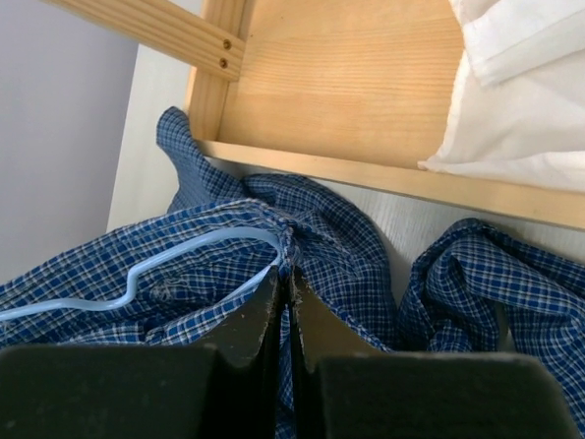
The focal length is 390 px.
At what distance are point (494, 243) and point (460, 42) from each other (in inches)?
5.88

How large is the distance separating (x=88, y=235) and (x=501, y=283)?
0.740 metres

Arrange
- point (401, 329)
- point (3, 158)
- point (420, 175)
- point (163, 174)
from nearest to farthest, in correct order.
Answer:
point (420, 175)
point (401, 329)
point (163, 174)
point (3, 158)

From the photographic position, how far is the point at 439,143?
0.283 meters

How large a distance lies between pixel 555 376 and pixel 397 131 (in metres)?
0.195

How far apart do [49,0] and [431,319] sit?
0.385 m

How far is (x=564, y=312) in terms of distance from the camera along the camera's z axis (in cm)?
19.8

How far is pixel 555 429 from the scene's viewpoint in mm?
30

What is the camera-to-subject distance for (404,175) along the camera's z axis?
252mm

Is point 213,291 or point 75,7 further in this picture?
point 75,7

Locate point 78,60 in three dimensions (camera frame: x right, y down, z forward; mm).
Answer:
(-372, -276, 664)

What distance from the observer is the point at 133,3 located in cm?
35.4

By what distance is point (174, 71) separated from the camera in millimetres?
569

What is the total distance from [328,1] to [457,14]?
0.156 meters

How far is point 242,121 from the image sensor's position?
446 mm

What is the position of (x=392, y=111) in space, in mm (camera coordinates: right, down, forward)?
(82, -88, 312)

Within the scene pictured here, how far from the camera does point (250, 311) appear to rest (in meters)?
0.098

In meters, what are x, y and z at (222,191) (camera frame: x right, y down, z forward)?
(-0.070, -0.028, 0.390)

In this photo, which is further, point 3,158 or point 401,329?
point 3,158

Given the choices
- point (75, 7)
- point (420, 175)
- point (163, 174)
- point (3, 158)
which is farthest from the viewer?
point (3, 158)

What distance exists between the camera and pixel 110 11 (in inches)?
13.48

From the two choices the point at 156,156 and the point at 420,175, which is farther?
the point at 156,156

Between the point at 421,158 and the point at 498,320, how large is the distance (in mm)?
126
